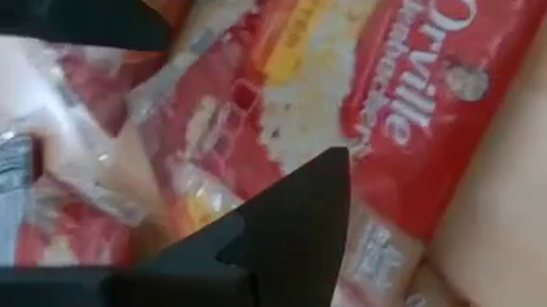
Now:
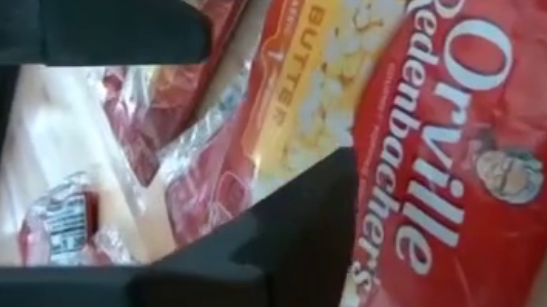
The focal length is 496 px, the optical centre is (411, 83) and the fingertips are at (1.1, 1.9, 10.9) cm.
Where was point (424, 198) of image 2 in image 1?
[406, 96]
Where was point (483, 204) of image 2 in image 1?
[447, 100]
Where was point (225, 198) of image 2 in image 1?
[237, 99]
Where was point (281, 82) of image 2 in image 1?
[294, 15]
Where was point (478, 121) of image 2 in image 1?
[448, 49]
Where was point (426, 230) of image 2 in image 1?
[407, 116]
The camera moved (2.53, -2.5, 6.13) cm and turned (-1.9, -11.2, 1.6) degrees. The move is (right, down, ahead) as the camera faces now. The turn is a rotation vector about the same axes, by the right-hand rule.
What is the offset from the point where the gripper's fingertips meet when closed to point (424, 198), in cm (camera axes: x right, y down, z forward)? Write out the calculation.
In image 1: (406, 96)
Lens distortion: small
Without the rotation = (406, 96) rotated by (1.9, 11.2, -1.6) degrees = (504, 78)
Parallax in y = 78 - 198 = -120 px
Pixels from centre = 78 - 83 = -5 px
Depth = (focal length * move down - pixels from centre * move ahead) / parallax = (496 * (-2.5) - (-5) * 6.13) / (-120) = (-1240 - (-30.65)) / (-120) = -1209.35 / (-120) = 10.1 cm
Right of the camera = (x - centre x) * depth / focal length = (424 - 411) * 10.1 / 496 = 0.3 cm
Down from the camera = (y - centre y) * depth / focal length = (198 - 83) * 10.1 / 496 = 2.3 cm
From the fingertips = (right, down, depth) - fingertips = (0.3, 2.3, 10.1) - (1.1, 1.9, 10.9) = (-0.8, 0.4, -0.8) cm
Between the fingers? yes
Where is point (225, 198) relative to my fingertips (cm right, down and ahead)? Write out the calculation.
In image 1: (237, 99)
Lens distortion: small
Without the rotation = (237, 99) rotated by (1.9, 11.2, -1.6) degrees = (340, 85)
Parallax in x = 340 - 225 = 115 px
Pixels from centre = 340 - 411 = -71 px
Depth = (focal length * move right - pixels from centre * move ahead) / parallax = (496 * 2.53 - (-71) * 6.13) / 115 = (1254.88 - (-435.23)) / 115 = 1690.11 / 115 = 14.7 cm
Right of the camera = (x - centre x) * depth / focal length = (225 - 411) * 14.7 / 496 = -5.5 cm
Down from the camera = (y - centre y) * depth / focal length = (198 - 83) * 14.7 / 496 = 3.4 cm
From the fingertips = (right, down, depth) - fingertips = (-5.5, 3.4, 14.7) - (1.1, 1.9, 10.9) = (-6.6, 1.5, 3.8) cm
Between the fingers? no
